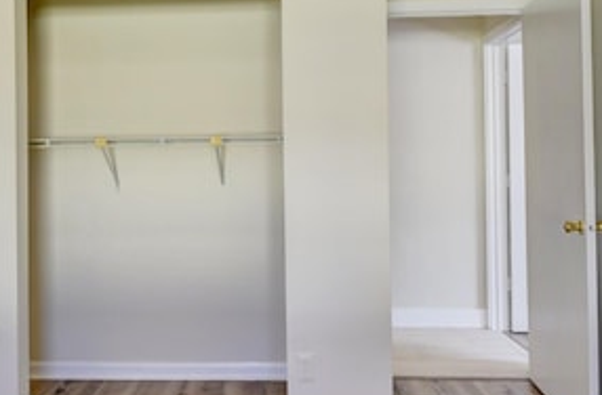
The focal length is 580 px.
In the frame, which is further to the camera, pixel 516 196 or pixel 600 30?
pixel 516 196

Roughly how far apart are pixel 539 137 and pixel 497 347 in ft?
5.09

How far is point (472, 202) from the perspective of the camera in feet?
14.2

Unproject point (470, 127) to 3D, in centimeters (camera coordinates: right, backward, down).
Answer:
(121, -428, -53)

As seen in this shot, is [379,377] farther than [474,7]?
No

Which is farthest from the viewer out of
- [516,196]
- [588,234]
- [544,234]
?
[516,196]

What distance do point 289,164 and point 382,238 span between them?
52 centimetres

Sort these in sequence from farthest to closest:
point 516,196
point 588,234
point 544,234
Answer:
point 516,196 > point 544,234 > point 588,234

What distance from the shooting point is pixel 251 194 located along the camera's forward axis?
128 inches

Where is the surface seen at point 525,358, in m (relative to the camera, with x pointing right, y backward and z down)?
(1.34, -3.71, 0.96)

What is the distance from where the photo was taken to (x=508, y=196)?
4.24m

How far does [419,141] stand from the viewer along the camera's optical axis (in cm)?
427

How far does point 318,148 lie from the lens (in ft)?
8.45

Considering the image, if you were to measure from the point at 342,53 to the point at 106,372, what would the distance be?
87.1 inches

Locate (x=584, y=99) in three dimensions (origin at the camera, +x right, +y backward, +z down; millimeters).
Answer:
(1178, -2510, -421)

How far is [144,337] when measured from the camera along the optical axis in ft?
10.8

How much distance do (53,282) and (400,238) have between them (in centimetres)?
241

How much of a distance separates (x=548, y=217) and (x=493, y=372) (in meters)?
1.04

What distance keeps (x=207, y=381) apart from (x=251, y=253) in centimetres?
76

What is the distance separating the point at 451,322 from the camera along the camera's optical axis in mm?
4357

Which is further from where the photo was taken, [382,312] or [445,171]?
[445,171]

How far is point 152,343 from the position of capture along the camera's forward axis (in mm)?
3289

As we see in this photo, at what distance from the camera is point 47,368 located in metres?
3.28
